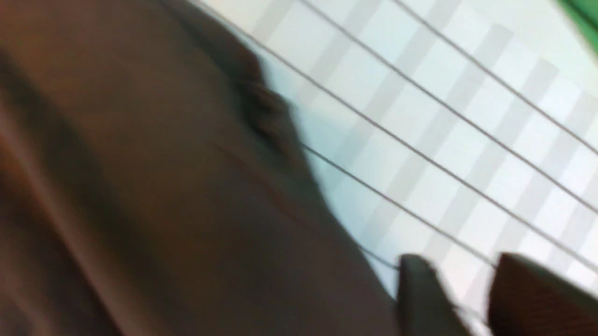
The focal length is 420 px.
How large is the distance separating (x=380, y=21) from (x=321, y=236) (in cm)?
14.5

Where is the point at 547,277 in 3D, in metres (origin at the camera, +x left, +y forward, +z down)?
(-0.053, 0.094, 0.023)

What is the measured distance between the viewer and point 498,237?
0.293 m

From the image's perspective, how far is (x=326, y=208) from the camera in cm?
27.1

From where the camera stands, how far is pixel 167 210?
0.253 metres

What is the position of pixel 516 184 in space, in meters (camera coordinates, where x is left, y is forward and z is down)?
(-0.146, 0.297, 0.006)

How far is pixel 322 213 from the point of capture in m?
0.270

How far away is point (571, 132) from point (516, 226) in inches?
3.12

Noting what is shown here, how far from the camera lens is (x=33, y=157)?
23.4 cm

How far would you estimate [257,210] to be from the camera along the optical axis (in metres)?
0.262

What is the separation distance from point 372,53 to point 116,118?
163 mm

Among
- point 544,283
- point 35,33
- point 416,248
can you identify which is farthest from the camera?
point 416,248

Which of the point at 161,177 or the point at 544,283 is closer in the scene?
the point at 544,283

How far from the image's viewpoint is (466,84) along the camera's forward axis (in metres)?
0.290

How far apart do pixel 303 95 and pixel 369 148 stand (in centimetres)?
5.5

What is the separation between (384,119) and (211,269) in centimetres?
14.5

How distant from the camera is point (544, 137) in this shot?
0.301 metres

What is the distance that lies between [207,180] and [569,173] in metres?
0.252

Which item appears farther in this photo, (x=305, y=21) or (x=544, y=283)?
(x=305, y=21)

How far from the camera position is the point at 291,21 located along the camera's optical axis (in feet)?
0.869

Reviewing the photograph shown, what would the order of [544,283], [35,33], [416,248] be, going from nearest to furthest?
[544,283], [35,33], [416,248]

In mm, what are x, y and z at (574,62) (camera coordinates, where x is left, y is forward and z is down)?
(-192, 306, -82)

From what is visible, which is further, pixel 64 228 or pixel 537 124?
pixel 537 124
